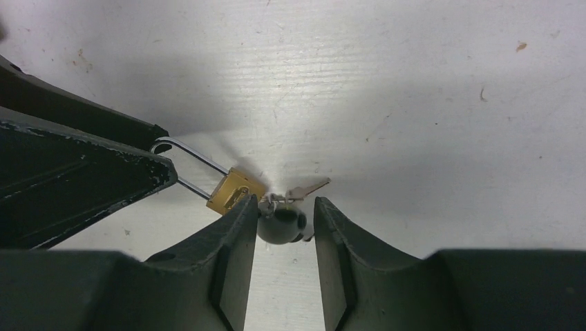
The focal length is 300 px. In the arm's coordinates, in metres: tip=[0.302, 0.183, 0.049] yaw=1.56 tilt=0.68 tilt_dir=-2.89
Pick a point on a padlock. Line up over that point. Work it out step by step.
Padlock: pixel (237, 185)
Where the gripper would land: (300, 178)
Error right in the image: about -0.040 m
Error up in the image: about -0.005 m
Image right, in the arm's axes = (cos(yaw), sin(yaw)) = (cos(1.56), sin(1.56)) = (0.011, 1.000)
Image up, in the arm's axes = (-sin(yaw), cos(yaw)) = (-1.000, 0.011)
Move = error right * image right + error up * image up = -0.040 * (0.011, 1.000) + (-0.005) * (-1.000, 0.011) = (0.005, -0.040) m
Target = tip + move = (0.302, 0.183) + (0.005, -0.040) = (0.307, 0.143) m
Distance to move = sqrt(0.005^2 + (-0.040)^2) = 0.040 m
Lined up already (within 0.02 m)? 0.040 >= 0.02, so no
